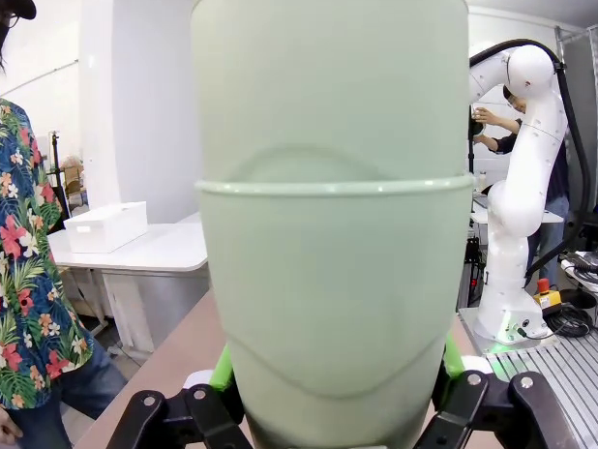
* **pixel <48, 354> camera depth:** 535 millimetres
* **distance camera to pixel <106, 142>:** 1814 millimetres
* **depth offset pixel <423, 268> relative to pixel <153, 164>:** -2141 millimetres
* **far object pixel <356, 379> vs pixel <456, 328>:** pixel <456, 328>
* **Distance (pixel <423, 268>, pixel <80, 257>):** 1522 millimetres
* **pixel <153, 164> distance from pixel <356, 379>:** 2396 millimetres
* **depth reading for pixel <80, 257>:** 1264 millimetres
